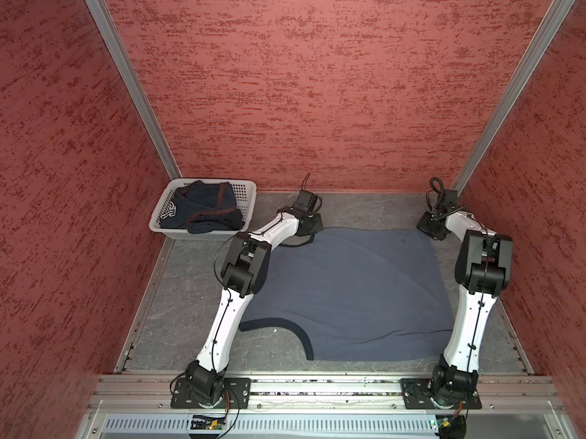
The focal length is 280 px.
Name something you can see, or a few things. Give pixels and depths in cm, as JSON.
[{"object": "dark navy maroon-trimmed tank top", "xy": [198, 206], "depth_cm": 107.0}, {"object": "aluminium base rail frame", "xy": [518, 394], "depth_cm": 77.6}]
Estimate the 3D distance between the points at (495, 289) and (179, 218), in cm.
100.1
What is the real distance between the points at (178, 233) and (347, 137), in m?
0.70
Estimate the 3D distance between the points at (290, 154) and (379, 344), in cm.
73.9
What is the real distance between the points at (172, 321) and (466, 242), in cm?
86.0
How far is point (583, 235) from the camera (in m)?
0.69
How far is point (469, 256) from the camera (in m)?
0.62
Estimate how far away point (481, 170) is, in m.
1.10
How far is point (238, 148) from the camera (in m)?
1.09
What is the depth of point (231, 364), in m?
0.80
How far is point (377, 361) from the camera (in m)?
0.81
